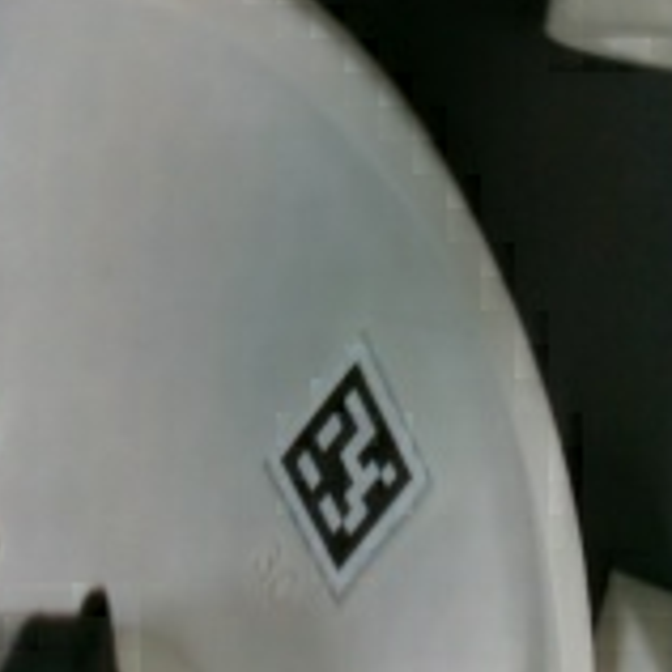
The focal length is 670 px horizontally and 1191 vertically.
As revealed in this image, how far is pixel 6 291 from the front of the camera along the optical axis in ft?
0.43

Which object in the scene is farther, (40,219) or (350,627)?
(350,627)

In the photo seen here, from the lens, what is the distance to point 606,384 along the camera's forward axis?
146 millimetres

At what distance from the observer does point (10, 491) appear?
140 millimetres

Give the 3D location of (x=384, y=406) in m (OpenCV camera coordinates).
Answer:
(0.010, 0.008, 0.142)

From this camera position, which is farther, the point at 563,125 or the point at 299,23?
the point at 563,125

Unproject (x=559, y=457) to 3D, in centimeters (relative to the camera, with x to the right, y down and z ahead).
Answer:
(4.3, 1.3, 12.9)

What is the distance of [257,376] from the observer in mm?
139

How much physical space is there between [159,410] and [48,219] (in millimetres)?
30

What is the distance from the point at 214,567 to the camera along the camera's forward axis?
0.15 metres

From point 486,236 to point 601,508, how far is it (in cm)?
4.7

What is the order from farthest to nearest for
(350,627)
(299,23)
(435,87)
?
(350,627) → (435,87) → (299,23)

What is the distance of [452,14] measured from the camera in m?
0.13

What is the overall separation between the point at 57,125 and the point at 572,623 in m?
0.12

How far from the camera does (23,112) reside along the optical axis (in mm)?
124

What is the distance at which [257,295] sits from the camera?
0.14 metres

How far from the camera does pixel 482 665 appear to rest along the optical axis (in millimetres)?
157

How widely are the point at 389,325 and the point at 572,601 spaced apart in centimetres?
4.9

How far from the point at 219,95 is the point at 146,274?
0.03 metres

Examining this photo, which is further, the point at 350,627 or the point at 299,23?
the point at 350,627

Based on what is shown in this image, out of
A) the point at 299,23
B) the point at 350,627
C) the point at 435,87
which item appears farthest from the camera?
the point at 350,627

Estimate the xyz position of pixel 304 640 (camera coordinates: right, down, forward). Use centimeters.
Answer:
(-0.7, 3.9, 15.3)

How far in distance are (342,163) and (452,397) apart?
3.7 cm
